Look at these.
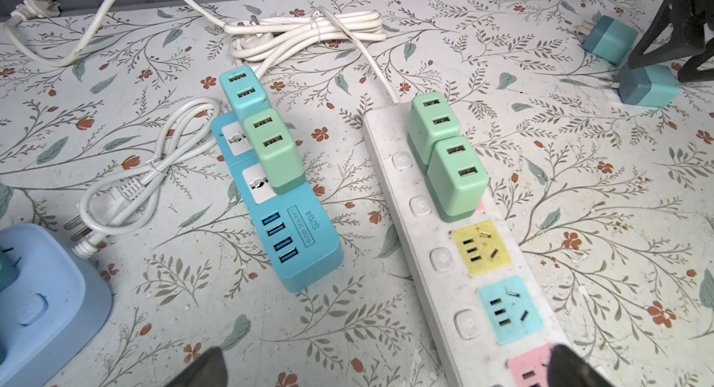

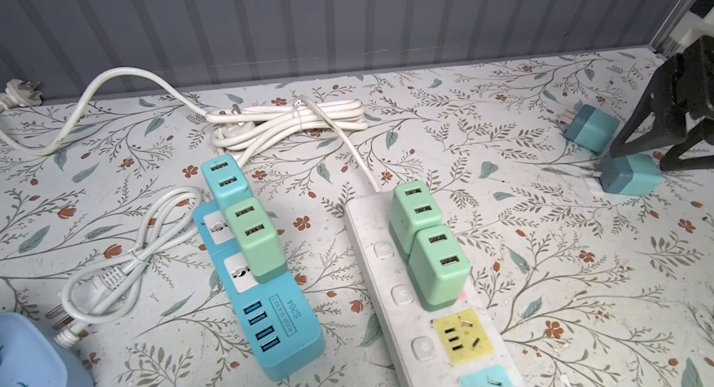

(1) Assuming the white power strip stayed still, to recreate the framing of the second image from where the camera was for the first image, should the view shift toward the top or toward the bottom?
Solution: toward the top
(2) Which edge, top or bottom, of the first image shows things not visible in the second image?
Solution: bottom
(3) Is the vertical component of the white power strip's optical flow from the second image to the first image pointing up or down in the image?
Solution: up
